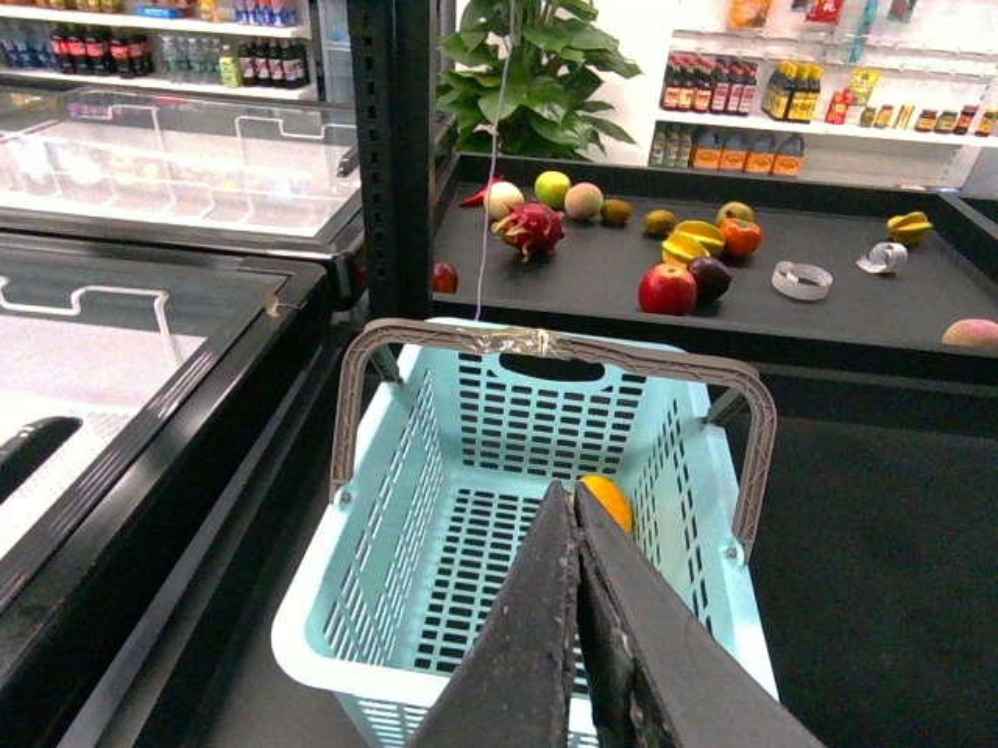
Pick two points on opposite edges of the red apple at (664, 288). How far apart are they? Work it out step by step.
Real span ≈ 9.4 cm
Opposite edges: (640, 286), (696, 291)
Span in the image = sqrt((696 - 640)^2 + (291 - 286)^2) = 56 px
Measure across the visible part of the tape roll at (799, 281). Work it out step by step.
Real span ≈ 11.0 cm
Opposite edges: (772, 278), (831, 286)
Span in the image = sqrt((831 - 772)^2 + (286 - 278)^2) = 60 px
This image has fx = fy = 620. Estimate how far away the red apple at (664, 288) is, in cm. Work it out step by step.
Distance = focal length * real span / span in the image = 620 * 9.4 / 56 = 104.1 cm
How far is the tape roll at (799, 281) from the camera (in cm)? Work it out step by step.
Distance = focal length * real span / span in the image = 620 * 11.0 / 60 = 113.7 cm
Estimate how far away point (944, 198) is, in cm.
148.9
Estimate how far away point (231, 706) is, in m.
0.500
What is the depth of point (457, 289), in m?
1.131
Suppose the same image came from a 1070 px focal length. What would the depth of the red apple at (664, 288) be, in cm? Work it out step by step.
Distance = focal length * real span / span in the image = 1070 * 9.4 / 56 = 179.6 cm
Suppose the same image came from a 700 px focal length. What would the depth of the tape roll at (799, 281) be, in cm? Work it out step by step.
Distance = focal length * real span / span in the image = 700 * 11.0 / 60 = 128.3 cm
